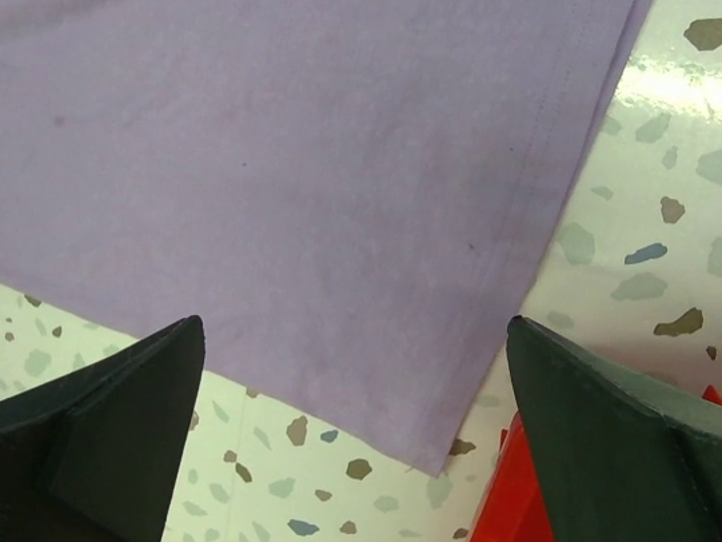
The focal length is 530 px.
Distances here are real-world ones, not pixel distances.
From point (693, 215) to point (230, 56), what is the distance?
0.212m

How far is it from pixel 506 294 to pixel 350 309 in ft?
0.249

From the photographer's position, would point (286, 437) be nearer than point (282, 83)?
No

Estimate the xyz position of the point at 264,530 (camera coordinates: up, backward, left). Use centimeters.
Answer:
(-16.0, -32.2, 5.9)

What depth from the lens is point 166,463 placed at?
12.1cm

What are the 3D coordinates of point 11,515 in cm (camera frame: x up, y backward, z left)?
(-3.2, -6.7, 4.5)

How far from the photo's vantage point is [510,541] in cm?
18.1

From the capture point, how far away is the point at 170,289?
0.961 ft

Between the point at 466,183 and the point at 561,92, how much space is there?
52mm

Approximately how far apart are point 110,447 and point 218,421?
0.743 ft

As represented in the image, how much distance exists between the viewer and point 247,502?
1.050ft

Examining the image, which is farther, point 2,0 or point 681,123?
point 2,0

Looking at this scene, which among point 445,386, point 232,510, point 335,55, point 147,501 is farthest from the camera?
point 232,510

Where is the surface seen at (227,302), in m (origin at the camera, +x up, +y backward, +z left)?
(-0.017, -0.284, 0.072)

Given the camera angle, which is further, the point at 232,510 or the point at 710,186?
the point at 232,510

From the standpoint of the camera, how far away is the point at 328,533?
1.010 ft

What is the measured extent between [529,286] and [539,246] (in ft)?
0.062

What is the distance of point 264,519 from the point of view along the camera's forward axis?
0.320 meters

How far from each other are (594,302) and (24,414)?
212 millimetres

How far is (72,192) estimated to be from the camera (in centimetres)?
29.6

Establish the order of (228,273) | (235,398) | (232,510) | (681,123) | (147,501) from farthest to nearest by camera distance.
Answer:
(232,510), (235,398), (228,273), (681,123), (147,501)

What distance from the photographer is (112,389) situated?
9.4 cm

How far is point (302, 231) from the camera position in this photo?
0.849ft
